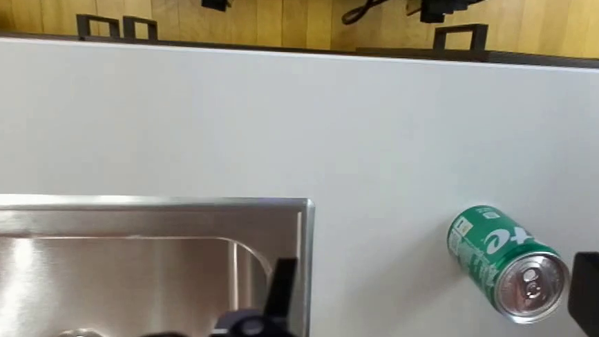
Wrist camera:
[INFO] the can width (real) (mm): 53
